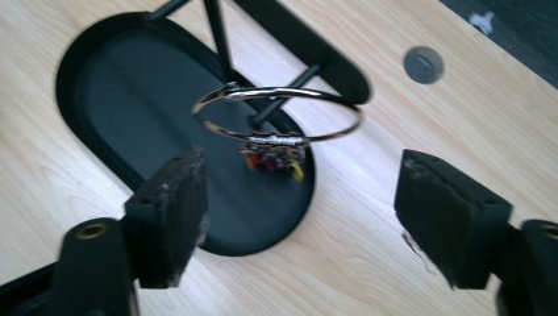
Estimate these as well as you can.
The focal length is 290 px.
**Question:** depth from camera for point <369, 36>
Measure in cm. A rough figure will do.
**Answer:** approx. 34cm

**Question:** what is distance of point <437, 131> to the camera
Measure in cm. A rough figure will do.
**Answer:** approx. 32cm

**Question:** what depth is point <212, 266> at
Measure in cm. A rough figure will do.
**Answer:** approx. 29cm

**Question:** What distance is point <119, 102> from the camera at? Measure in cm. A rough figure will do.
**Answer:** approx. 31cm

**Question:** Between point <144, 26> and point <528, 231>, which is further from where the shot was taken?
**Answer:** point <144, 26>

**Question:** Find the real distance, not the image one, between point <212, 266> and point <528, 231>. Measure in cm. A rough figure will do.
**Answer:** approx. 27cm

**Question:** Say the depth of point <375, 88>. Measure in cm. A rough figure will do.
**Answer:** approx. 33cm

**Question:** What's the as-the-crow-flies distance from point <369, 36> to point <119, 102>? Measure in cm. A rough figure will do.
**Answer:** approx. 30cm

